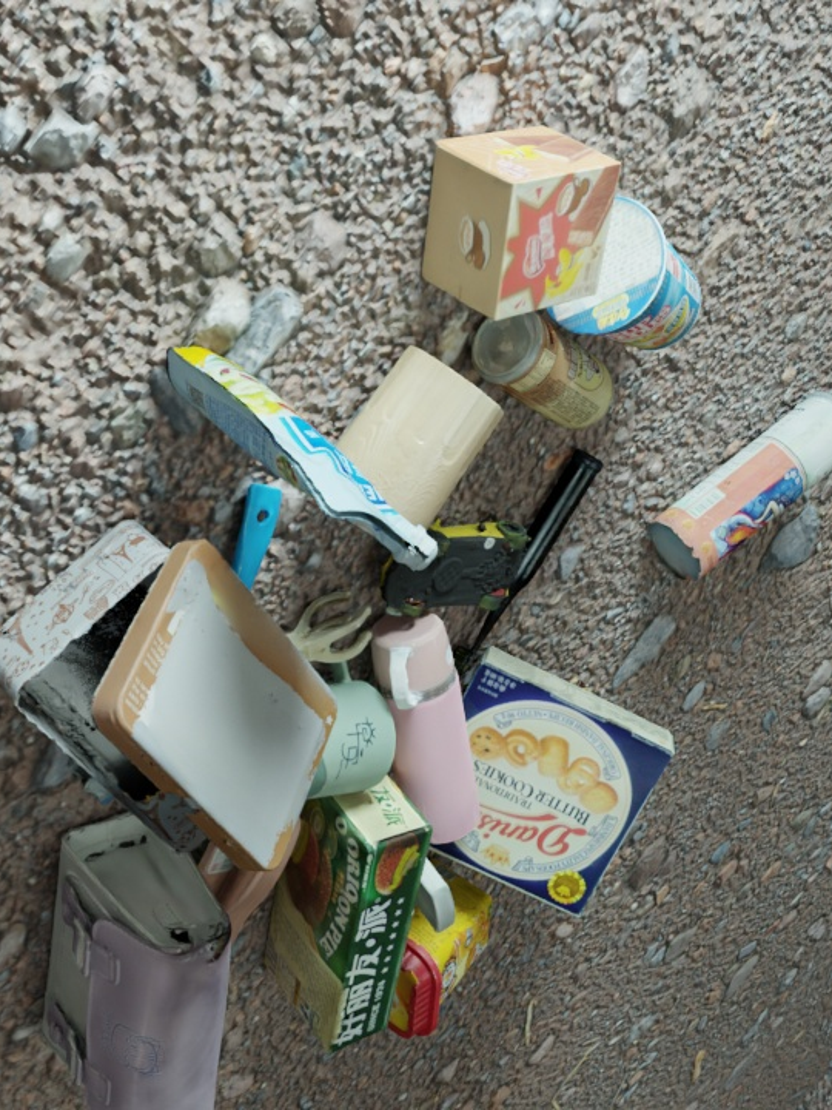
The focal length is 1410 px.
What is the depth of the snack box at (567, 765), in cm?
121.9
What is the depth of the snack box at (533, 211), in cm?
91.1
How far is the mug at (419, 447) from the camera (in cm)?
97.0
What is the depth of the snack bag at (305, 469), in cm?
81.1
